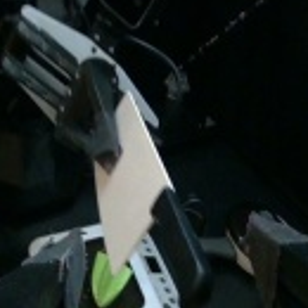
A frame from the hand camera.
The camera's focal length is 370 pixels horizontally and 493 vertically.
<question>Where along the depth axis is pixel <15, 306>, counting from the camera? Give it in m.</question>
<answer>Looks like 0.088 metres.</answer>
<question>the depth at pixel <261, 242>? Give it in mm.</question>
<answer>About 132 millimetres from the camera.</answer>
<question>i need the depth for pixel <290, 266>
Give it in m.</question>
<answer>Pixel <290, 266> sits about 0.111 metres away.</answer>
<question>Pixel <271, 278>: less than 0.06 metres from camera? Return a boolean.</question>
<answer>False</answer>
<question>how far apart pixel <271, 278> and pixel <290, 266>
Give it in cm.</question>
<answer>About 1.6 centimetres.</answer>
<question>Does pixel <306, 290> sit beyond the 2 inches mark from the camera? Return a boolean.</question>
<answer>True</answer>
